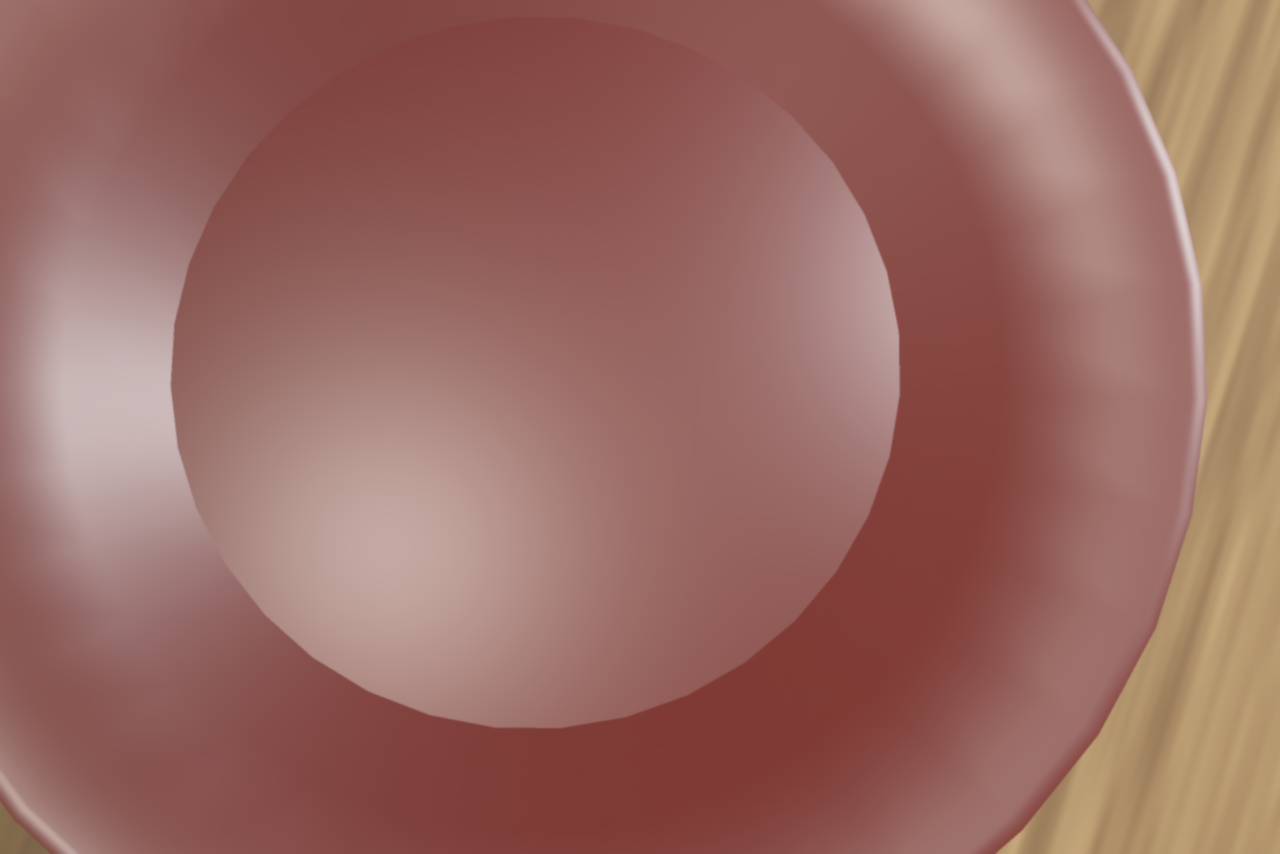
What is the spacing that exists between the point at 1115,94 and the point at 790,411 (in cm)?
7.6

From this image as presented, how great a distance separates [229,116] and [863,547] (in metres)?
0.13

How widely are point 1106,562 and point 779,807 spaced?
2.58 inches

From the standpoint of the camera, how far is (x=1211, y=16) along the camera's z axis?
0.32 m

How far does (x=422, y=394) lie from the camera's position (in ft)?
0.99

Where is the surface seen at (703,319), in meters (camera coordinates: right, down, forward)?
(0.011, -0.019, 0.305)

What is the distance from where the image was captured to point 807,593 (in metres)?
0.30

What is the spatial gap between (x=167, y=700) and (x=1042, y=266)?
162 millimetres

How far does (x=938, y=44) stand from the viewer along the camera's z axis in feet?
0.99

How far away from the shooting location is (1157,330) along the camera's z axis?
0.942 ft

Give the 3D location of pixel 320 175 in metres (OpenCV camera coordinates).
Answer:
(-0.056, -0.044, 0.309)

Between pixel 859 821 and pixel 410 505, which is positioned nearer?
pixel 859 821

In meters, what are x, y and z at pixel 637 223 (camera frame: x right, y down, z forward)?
(0.000, -0.036, 0.308)

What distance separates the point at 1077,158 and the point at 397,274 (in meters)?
0.12

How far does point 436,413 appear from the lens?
30.1cm

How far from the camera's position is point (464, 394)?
302 millimetres

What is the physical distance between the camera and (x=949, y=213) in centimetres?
30.3

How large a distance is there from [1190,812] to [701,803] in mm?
83

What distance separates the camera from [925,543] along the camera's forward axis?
294 mm
